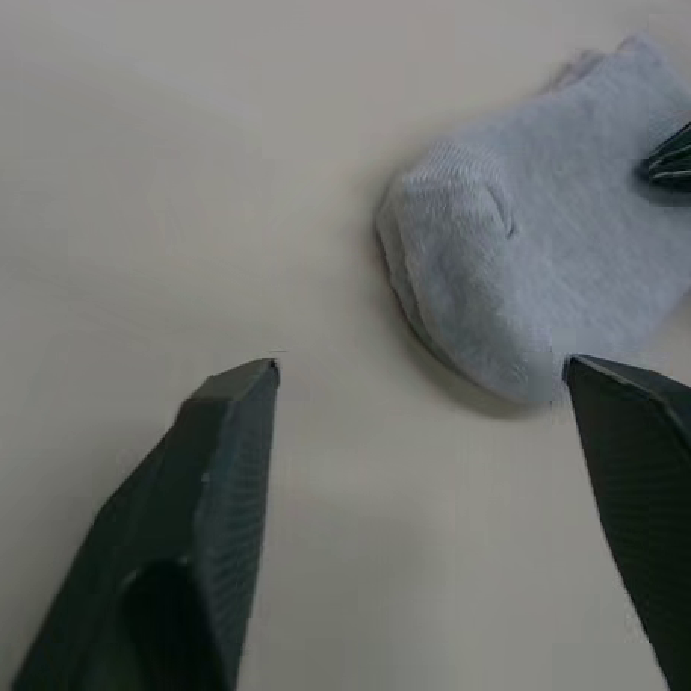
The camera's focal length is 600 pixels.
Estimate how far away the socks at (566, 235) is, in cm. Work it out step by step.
Real span ≈ 7.2 cm
Edges: (493, 114), (635, 350)
Apparent span = √((635 − 493)² + (350 − 114)²) = 275 px
Distance = focal length × real span ÷ apparent span = 600 × 7.2 ÷ 275 = 15.7 cm
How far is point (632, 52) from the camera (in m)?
0.20
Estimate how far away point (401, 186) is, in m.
0.13
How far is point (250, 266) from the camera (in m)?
0.12
